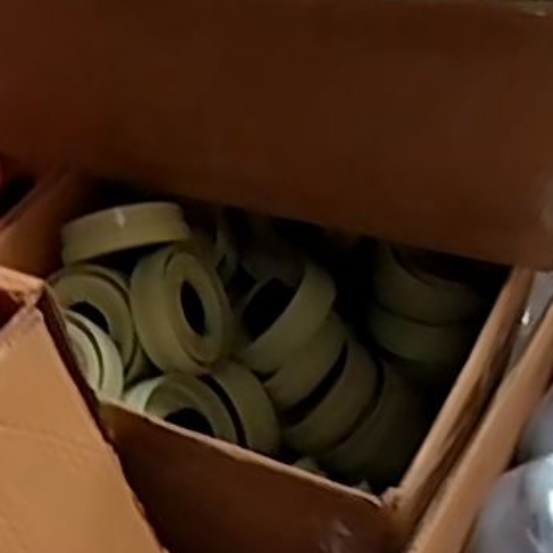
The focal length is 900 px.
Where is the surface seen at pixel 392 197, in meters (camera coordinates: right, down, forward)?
(0.103, -0.071, 0.821)

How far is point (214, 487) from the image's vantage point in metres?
0.675

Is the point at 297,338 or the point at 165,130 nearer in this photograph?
the point at 165,130

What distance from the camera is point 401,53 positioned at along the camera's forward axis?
699 millimetres

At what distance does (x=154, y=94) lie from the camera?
81.8cm

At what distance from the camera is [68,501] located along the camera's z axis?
562mm

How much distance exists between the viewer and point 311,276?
3.124ft

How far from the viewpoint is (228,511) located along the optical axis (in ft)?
2.245

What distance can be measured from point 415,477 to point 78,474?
9.40 inches

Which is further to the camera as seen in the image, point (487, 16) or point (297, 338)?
point (297, 338)

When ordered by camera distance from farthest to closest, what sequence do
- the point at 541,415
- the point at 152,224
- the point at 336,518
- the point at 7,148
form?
the point at 7,148
the point at 152,224
the point at 541,415
the point at 336,518

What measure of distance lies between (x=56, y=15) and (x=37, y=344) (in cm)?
39.2

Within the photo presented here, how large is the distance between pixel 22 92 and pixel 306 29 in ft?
1.124

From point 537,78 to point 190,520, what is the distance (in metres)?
0.434

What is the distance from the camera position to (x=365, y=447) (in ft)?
3.036

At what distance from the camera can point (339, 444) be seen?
3.044 feet

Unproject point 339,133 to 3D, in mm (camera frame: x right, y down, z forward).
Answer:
(54, -124, 787)

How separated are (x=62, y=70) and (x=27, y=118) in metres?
0.098

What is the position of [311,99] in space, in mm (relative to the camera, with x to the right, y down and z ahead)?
(29, -150, 766)

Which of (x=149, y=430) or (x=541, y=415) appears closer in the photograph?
(x=149, y=430)

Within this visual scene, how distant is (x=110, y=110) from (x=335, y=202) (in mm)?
238

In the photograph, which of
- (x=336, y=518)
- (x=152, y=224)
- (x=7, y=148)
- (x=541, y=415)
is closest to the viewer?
(x=336, y=518)

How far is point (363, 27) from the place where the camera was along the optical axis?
0.692m
